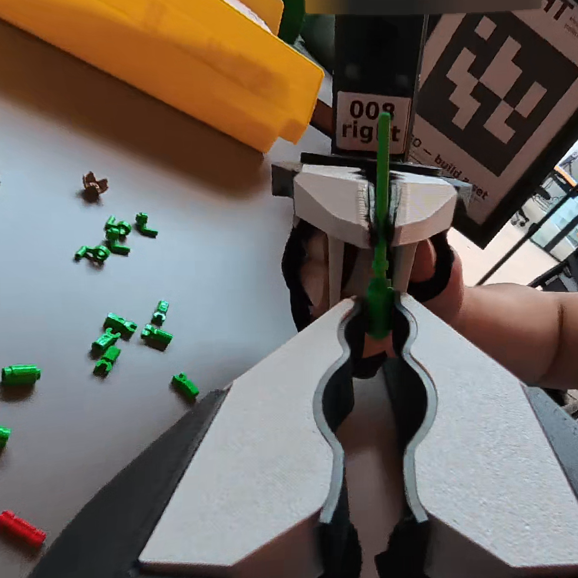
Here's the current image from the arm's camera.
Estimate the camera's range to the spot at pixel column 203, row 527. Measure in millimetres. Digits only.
70
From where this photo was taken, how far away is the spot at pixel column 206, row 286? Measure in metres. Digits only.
0.312
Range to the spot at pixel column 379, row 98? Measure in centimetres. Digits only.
25.7
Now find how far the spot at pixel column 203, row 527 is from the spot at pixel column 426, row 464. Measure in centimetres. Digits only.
3.5
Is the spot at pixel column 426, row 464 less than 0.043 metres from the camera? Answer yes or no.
No.
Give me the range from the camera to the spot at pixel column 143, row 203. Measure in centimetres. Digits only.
34.6
